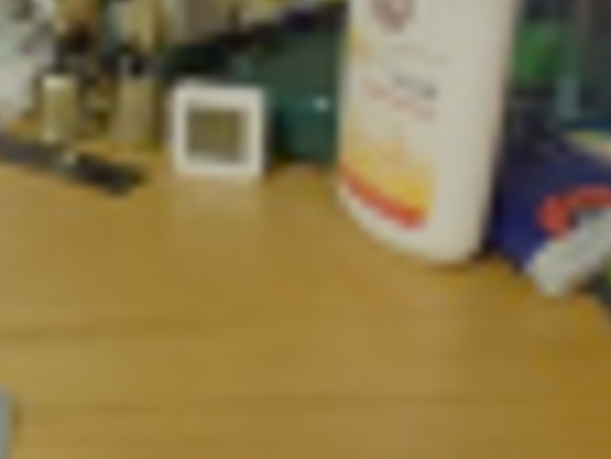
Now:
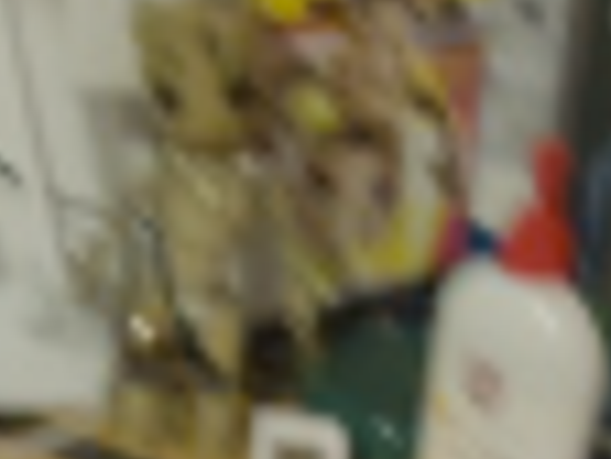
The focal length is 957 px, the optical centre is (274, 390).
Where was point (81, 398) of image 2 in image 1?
[6, 99]
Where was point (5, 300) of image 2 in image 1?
out of view
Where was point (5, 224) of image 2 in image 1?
out of view
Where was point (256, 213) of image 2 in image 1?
out of view
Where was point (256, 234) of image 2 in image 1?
out of view
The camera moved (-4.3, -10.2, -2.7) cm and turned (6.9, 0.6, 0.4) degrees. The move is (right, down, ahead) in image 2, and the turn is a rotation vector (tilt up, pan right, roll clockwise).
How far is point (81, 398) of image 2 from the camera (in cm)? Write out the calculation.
In image 1: (6, 99)
Lens distortion: too large to triangulate
Estimated depth ≈ 52.9 cm
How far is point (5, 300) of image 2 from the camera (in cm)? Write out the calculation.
In image 1: out of view, so can't triangulate
Estimated depth ≈ 60.6 cm
